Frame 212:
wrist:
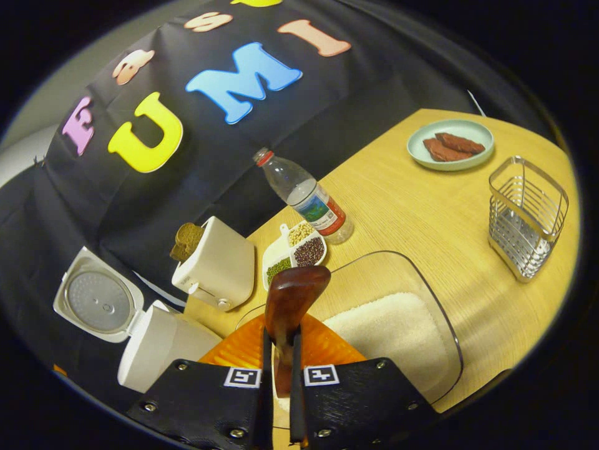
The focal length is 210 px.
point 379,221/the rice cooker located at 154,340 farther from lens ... point 379,221
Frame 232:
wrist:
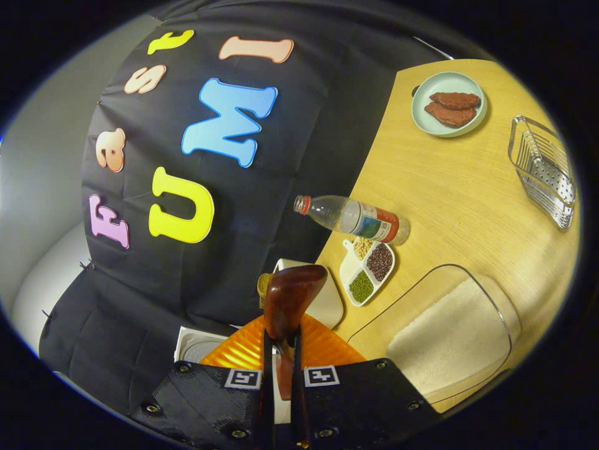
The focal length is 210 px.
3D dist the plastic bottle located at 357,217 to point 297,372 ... 29.3 cm
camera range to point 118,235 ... 70.9 cm
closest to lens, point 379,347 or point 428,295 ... point 428,295
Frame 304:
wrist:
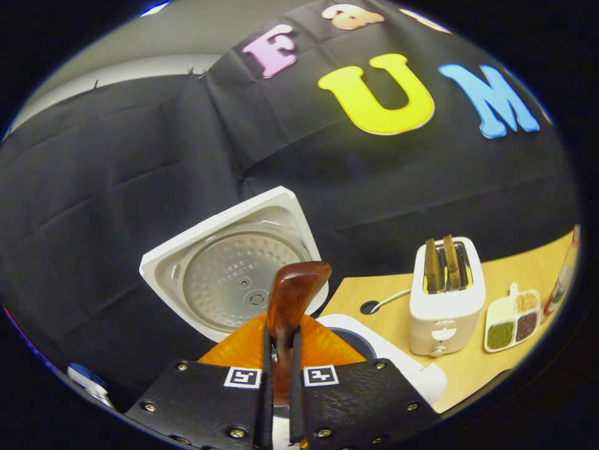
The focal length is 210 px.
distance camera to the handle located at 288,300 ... 8.9 cm
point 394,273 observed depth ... 72.0 cm
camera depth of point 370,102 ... 48.4 cm
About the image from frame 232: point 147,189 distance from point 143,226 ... 20.4 cm
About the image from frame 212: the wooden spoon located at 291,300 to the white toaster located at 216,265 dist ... 34.5 cm
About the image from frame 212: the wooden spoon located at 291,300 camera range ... 8.3 cm
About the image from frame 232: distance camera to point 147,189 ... 67.0 cm
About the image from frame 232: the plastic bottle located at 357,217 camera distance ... 32.9 cm
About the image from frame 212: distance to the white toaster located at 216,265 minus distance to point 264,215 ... -41.6 cm
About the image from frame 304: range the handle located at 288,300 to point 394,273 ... 76.2 cm
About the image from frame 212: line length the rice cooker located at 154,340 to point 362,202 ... 50.3 cm
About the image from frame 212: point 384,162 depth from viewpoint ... 49.5 cm
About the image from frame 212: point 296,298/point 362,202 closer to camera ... point 296,298
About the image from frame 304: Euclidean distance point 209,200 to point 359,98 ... 78.1 cm
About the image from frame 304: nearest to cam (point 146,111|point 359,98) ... point 359,98
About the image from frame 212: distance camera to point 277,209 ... 78.9 cm
